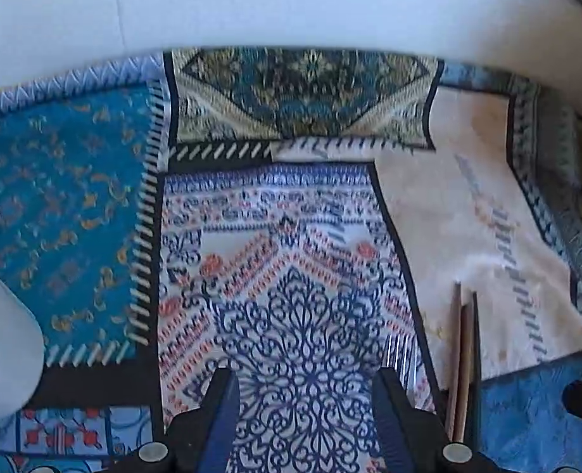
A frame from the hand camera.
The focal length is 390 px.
1. I'd like the distance from the camera to pixel (x=313, y=99).
34.8 centimeters
2. Camera-to-pixel (x=83, y=193) range?
27.8 centimeters
3. Find the depth of pixel (x=487, y=233).
29.9 centimeters
4. distance pixel (x=544, y=283) and pixel (x=487, y=233)
6.8 centimeters
5. Determine the distance from pixel (x=553, y=330) to pixel (x=83, y=193).
39.4 centimeters
6. Which one's nearer, pixel (x=66, y=389) or pixel (x=544, y=283)?
pixel (x=66, y=389)
